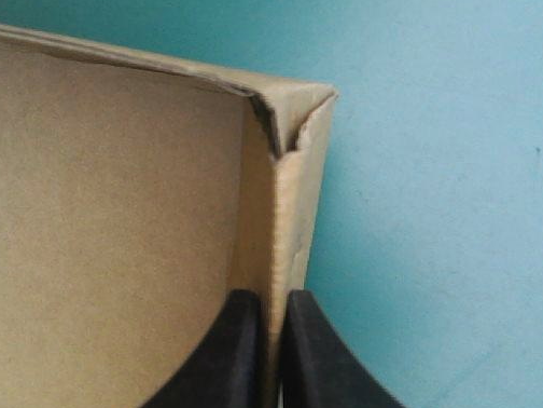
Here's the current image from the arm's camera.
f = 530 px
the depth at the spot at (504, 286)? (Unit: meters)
0.239 meters

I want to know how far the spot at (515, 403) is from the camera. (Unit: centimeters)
23.6 centimeters

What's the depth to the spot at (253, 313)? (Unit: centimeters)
10.6 centimeters

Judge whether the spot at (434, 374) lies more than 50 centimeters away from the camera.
nope

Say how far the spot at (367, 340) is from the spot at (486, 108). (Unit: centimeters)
11.8 centimeters

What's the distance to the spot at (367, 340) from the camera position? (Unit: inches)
9.7 inches

